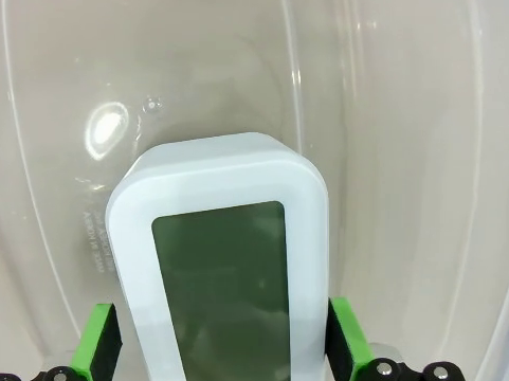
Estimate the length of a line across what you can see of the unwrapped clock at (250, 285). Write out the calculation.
Real size ≈ 6.5 cm
Edge pixels: (122, 285), (327, 285)
Size in pixels = 327 - 122 = 205 px
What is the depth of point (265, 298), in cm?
11.8
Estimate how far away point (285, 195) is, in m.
0.105
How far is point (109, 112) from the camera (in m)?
0.147
